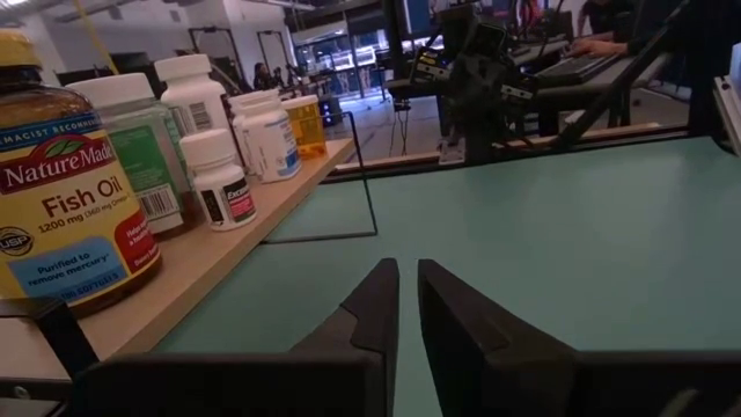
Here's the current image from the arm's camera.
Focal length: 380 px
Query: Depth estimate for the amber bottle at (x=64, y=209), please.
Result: 17 cm
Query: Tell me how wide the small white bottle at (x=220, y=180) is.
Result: 4 cm
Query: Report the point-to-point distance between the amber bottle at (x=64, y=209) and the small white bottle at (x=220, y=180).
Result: 10 cm
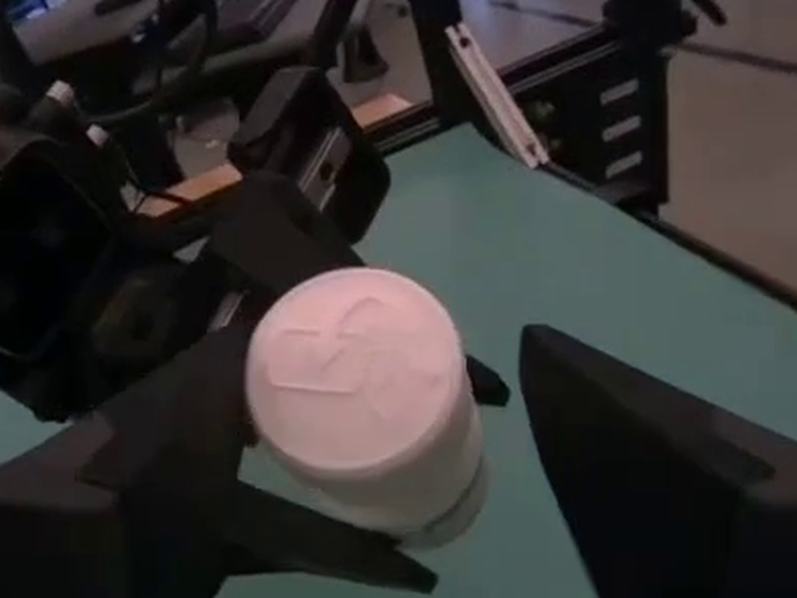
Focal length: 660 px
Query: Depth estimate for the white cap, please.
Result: 10 cm
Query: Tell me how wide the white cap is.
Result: 3 cm
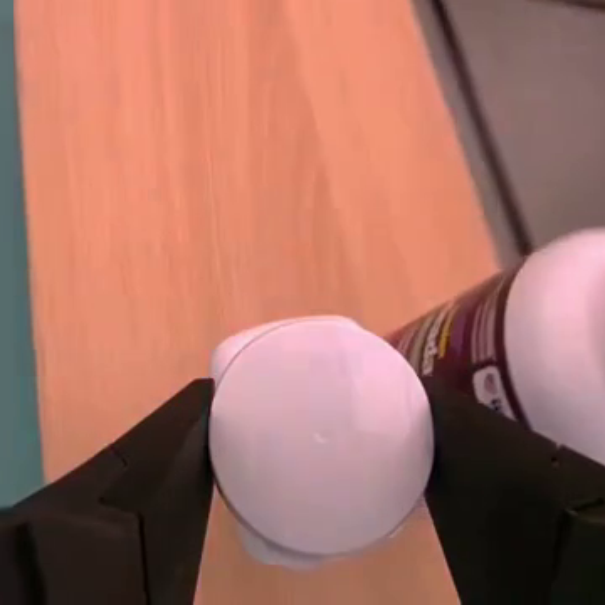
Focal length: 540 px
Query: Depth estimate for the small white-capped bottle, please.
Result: 9 cm
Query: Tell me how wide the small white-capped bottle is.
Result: 4 cm
